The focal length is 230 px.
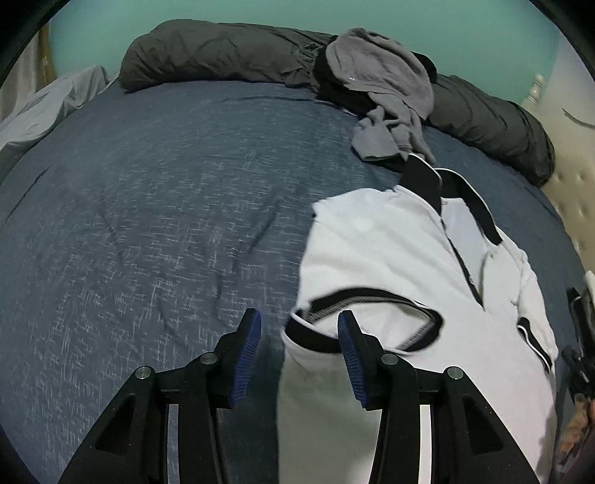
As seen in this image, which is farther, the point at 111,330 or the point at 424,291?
the point at 424,291

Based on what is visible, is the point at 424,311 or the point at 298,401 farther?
the point at 424,311

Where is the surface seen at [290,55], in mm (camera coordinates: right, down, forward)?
(-18, -546, 460)

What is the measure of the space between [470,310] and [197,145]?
440 mm

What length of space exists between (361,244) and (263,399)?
0.17m

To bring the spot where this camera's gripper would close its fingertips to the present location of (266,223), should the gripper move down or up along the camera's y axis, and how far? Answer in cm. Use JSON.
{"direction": "up", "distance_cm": 6.5}

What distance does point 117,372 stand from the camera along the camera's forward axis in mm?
127

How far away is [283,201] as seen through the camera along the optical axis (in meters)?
0.26

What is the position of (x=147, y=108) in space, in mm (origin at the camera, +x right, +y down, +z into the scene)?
(-364, -350, 384)

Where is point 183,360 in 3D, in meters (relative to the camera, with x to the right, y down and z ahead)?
(-0.089, 0.083, 0.149)

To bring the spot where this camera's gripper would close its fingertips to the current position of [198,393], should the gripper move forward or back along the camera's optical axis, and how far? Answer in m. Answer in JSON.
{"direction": "back", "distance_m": 0.074}

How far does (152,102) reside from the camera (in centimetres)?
40.6

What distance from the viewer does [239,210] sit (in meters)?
0.24

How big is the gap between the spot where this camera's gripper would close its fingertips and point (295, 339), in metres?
0.03

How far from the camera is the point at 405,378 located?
6.2 centimetres

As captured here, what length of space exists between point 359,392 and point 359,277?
0.478 ft

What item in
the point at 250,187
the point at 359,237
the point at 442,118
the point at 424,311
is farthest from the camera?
the point at 442,118

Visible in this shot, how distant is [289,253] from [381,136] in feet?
0.93

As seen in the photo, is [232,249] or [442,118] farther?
[442,118]

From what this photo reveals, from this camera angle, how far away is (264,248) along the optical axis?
0.719 feet

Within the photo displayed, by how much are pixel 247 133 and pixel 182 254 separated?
245 mm

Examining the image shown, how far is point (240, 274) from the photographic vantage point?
0.656 feet

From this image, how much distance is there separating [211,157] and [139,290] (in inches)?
8.16

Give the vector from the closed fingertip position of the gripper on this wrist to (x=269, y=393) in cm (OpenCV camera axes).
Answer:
(-2.1, 6.9, 1.6)

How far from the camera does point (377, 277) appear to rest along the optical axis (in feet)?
0.69

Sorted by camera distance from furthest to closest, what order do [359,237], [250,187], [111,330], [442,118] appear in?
[442,118] → [250,187] → [359,237] → [111,330]

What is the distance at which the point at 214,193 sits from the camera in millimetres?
250
